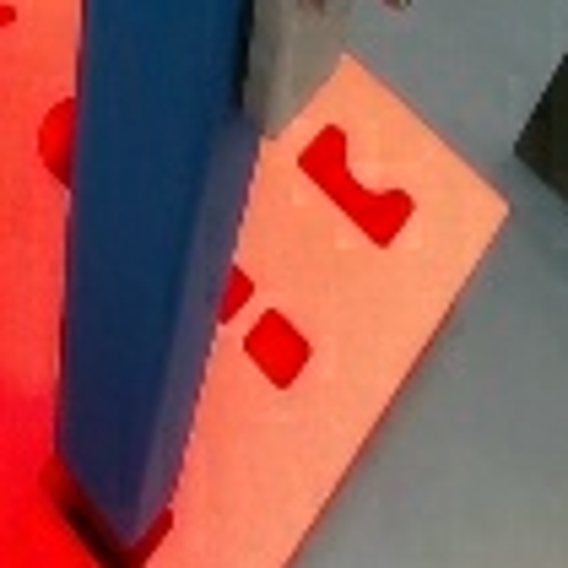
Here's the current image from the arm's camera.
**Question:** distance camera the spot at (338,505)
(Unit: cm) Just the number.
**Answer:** 32

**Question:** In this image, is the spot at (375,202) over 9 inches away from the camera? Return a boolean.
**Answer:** True

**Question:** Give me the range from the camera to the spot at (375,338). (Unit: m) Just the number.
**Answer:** 0.30

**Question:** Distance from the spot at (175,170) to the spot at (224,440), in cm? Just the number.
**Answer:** 13

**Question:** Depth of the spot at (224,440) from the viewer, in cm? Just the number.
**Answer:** 26

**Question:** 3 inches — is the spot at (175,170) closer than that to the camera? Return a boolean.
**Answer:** False

